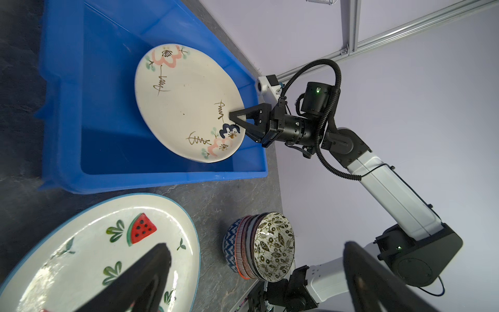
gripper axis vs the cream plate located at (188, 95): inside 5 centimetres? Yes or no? No.
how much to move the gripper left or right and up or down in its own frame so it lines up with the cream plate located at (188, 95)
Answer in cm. 11.0 centimetres left / 3.4 centimetres up.
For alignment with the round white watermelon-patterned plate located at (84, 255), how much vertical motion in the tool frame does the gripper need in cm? 7.5 centimetres down.
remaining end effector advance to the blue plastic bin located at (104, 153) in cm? 13.7 centimetres.
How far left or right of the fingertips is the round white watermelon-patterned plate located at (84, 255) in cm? 16.6 centimetres left.
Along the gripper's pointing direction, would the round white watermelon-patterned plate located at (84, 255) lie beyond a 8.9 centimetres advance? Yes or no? No.
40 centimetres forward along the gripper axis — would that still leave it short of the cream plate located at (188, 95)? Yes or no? No.
